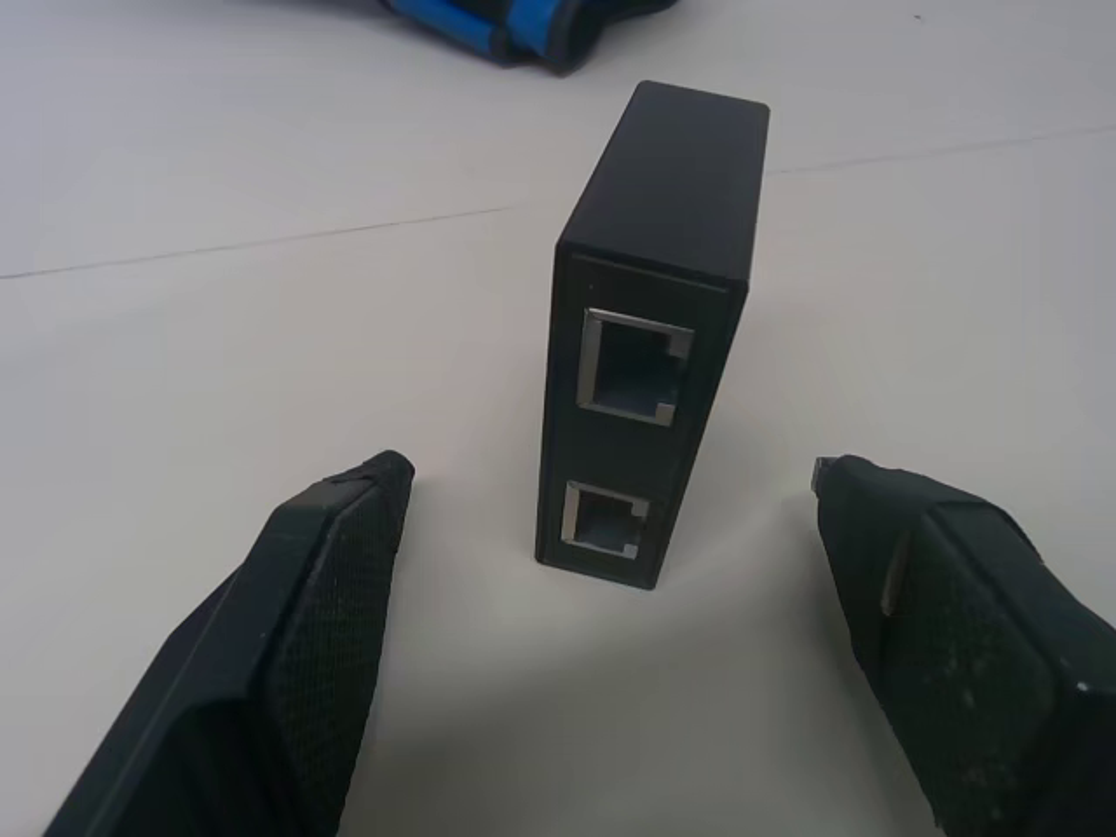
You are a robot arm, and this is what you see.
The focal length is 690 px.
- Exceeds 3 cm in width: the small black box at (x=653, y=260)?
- no
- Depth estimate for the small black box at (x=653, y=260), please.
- Around 6.5 cm.
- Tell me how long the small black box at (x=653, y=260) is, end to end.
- Approximately 7.1 cm.
